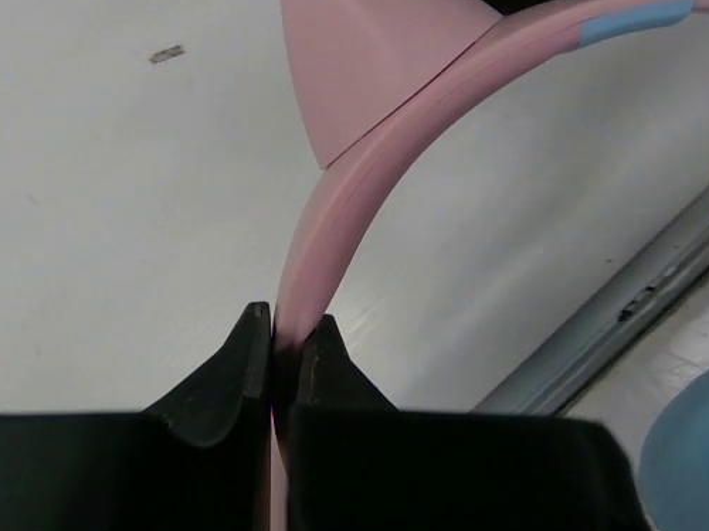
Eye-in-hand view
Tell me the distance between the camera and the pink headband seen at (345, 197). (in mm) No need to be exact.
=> I'd estimate 117 mm.
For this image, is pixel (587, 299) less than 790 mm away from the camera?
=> Yes.
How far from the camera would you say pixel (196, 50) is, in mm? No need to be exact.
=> 468 mm.
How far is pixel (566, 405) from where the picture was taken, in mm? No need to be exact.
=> Its depth is about 403 mm.
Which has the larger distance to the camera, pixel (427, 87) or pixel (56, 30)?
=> The more distant is pixel (56, 30).
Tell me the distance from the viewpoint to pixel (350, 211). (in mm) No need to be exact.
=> Looks like 118 mm.
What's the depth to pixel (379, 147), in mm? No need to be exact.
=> 113 mm or so.
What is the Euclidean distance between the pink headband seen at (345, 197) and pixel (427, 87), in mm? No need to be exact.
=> That's roughly 27 mm.
